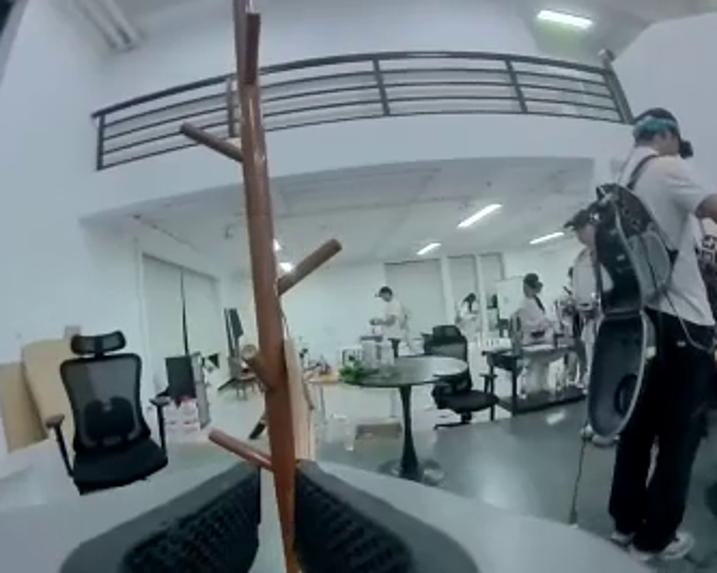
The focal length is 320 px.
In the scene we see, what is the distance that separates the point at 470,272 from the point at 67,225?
23.003ft

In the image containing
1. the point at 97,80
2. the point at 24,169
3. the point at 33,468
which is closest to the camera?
the point at 33,468

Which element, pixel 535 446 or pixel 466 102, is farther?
pixel 466 102

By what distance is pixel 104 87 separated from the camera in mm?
2930

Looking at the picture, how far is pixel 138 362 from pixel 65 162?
2409mm

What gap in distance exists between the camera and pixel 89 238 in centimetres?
276.3

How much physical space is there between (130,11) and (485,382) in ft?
19.774

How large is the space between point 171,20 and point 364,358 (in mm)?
4688

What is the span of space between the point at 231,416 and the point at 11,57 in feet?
16.924

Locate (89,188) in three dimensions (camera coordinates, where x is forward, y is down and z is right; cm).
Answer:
(264.1, -110.8, -279.3)

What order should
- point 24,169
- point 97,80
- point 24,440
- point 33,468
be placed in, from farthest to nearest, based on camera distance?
1. point 97,80
2. point 24,169
3. point 24,440
4. point 33,468

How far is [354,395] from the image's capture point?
209.52 inches

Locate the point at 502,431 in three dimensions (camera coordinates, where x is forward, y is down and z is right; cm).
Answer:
(273.3, 124.8, 131.4)

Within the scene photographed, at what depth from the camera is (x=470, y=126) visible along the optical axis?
3178mm

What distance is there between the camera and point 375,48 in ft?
10.970

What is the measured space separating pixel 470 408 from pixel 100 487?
119.61 inches

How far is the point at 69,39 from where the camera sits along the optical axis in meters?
2.230

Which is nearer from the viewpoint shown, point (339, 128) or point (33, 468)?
point (33, 468)

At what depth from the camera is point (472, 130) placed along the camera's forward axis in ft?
10.410

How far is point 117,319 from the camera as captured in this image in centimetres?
318.2

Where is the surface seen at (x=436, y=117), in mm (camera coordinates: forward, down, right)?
(3142, -1675, 823)

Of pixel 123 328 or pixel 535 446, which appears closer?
pixel 535 446

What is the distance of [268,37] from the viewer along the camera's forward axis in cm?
321.7
